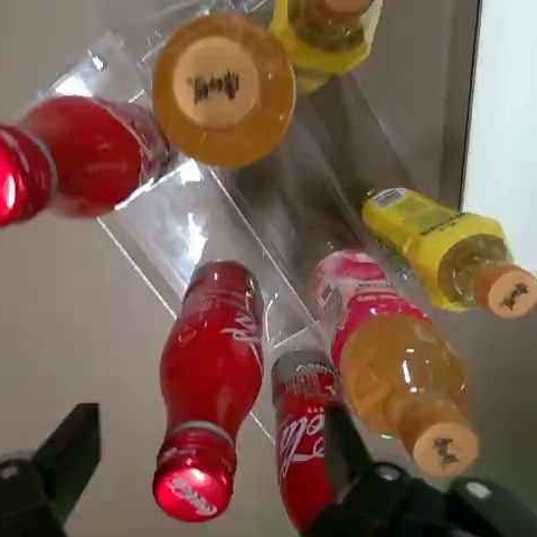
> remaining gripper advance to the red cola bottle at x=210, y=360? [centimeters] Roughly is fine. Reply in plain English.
Along the tool axis, the red cola bottle at x=210, y=360 sits beyond the tool tip by 4 cm.
